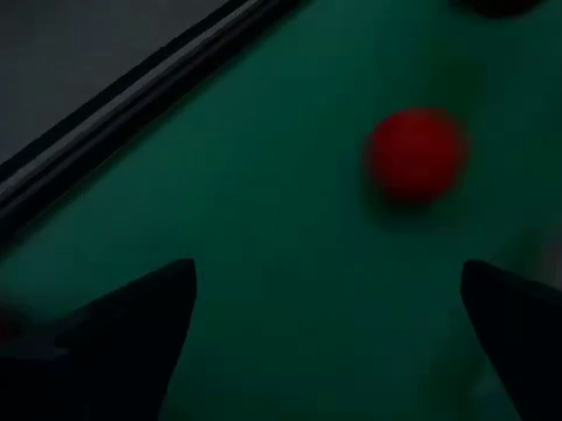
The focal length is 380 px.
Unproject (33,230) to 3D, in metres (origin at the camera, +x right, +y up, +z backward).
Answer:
(-0.188, -0.016, -0.297)

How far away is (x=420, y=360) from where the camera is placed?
0.234 m

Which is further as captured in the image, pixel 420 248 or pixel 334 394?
pixel 420 248

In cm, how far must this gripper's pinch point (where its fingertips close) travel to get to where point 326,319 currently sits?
15.3

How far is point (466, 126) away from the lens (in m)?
0.323

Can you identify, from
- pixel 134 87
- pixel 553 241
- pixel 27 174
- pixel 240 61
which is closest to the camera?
pixel 553 241

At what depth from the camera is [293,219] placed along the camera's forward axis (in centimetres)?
28.9

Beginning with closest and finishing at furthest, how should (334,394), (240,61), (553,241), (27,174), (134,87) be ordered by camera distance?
1. (334,394)
2. (553,241)
3. (27,174)
4. (134,87)
5. (240,61)

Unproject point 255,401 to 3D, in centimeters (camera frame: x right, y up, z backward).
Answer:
(-1.5, -11.7, -23.0)

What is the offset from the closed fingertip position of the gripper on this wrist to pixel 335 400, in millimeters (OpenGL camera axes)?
(17, -96, -119)

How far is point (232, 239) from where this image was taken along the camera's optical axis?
284 millimetres

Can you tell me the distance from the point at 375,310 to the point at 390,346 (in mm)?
25

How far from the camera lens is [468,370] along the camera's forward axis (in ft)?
0.752

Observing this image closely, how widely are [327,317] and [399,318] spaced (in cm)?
4.8

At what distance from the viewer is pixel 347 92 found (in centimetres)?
35.0

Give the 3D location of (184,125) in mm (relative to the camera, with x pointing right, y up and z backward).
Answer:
(-85, 75, -341)

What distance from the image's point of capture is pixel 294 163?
315mm

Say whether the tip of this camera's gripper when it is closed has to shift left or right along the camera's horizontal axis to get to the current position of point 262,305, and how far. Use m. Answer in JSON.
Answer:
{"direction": "left", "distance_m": 0.028}

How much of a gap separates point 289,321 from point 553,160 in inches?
9.92

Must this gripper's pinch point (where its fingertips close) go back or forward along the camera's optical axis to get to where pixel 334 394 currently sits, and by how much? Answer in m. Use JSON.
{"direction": "forward", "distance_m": 0.120}

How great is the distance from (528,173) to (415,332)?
16.7 cm

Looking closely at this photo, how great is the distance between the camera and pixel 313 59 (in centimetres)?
37.5

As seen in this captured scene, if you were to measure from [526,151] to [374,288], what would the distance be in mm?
182

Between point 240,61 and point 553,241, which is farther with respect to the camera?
point 240,61

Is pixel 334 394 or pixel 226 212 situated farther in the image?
pixel 226 212

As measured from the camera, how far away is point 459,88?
1.133ft

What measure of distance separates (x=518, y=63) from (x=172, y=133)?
33.5 cm
